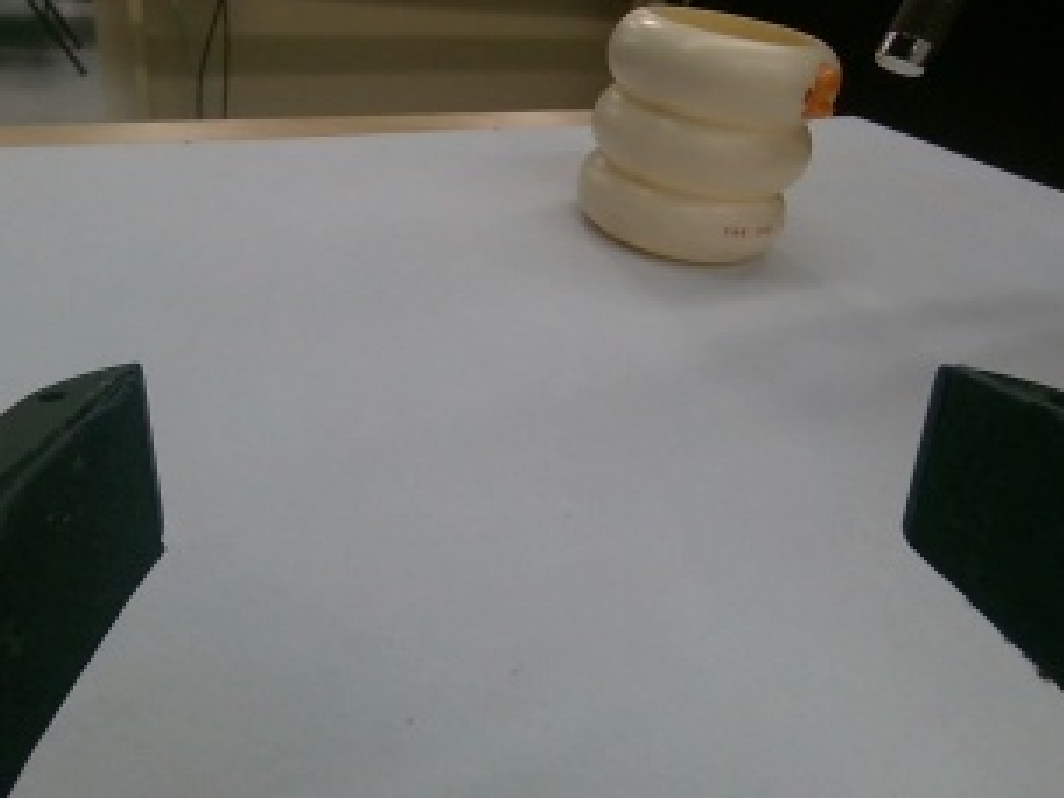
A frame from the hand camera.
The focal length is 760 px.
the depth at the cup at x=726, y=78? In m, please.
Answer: 0.309 metres.
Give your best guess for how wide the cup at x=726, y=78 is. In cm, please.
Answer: 9.7 centimetres.
